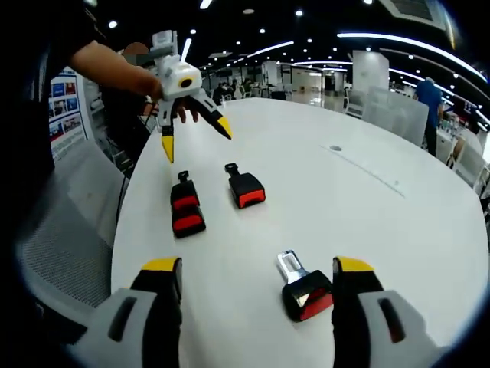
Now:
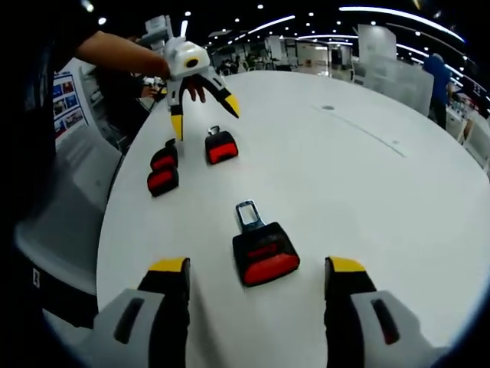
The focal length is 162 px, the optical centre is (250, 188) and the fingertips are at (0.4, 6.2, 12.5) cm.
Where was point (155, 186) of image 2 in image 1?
[182, 229]
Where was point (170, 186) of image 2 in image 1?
[197, 229]
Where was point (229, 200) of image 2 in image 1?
[264, 248]
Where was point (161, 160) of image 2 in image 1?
[183, 199]
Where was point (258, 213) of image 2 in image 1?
[299, 262]
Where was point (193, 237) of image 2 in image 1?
[234, 285]
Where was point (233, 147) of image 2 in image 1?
[261, 194]
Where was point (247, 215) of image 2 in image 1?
[289, 263]
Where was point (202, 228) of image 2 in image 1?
[242, 276]
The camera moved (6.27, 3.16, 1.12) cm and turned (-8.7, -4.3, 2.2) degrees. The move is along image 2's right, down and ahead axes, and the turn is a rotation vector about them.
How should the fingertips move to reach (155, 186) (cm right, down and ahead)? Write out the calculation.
Same point in image 1: (182, 229)
Lens distortion: too large to triangulate
Depth ≈ 21.4 cm
Right of the camera ≈ -14.2 cm
Down from the camera ≈ -0.2 cm
From the fingertips = (right, down, depth) − fingertips = (-14.2, -0.2, 21.4) − (0.4, 6.2, 12.5) = (-14.6, -6.4, 8.9) cm
Is that point where the fingertips would close? no
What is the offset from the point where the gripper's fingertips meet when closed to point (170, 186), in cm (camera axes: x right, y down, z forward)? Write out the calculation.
Same point in image 1: (197, 229)
Lens distortion: too large to triangulate
Depth ≈ 22.2 cm
Right of the camera ≈ -12.0 cm
Down from the camera ≈ -0.2 cm
From the fingertips = (right, down, depth) − fingertips = (-12.0, -0.2, 22.2) − (0.4, 6.2, 12.5) = (-12.4, -6.4, 9.7) cm
Is that point where the fingertips would close? no
